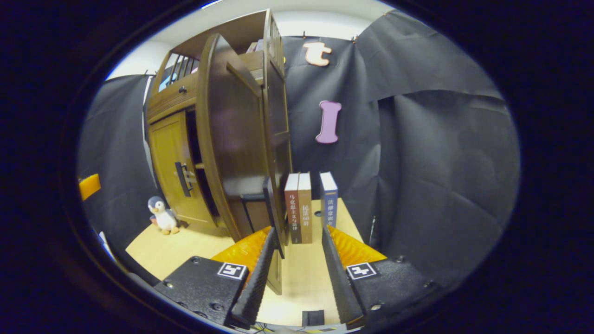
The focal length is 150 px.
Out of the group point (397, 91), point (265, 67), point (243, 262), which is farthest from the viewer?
point (397, 91)

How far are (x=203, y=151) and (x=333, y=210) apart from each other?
339mm

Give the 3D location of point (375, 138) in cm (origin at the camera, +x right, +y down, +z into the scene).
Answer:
(47.2, -22.8, 79.1)

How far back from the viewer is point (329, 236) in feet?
0.39

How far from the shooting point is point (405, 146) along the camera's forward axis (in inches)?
20.21

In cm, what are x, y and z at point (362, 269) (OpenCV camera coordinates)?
(3.7, 6.5, 6.0)

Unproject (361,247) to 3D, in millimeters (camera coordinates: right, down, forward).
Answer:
(49, 68, 92)

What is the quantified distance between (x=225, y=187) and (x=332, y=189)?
27.4 centimetres

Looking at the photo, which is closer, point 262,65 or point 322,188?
point 262,65

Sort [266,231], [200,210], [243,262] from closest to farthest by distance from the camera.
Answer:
[243,262]
[266,231]
[200,210]

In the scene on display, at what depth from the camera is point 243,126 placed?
0.511 feet

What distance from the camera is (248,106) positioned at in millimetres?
176

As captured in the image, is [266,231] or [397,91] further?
[397,91]

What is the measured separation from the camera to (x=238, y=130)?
13.8 cm

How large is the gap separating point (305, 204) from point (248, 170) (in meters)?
0.23

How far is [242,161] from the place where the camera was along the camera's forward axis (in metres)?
0.15

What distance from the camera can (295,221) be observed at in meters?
0.39

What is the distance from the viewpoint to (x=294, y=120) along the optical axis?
28.98 inches

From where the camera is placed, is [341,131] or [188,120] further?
[341,131]

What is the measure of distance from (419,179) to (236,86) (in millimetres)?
636

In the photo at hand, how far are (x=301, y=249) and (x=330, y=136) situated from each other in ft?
2.10

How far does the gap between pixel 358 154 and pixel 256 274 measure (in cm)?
87.0

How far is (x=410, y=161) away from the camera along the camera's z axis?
1.588 ft
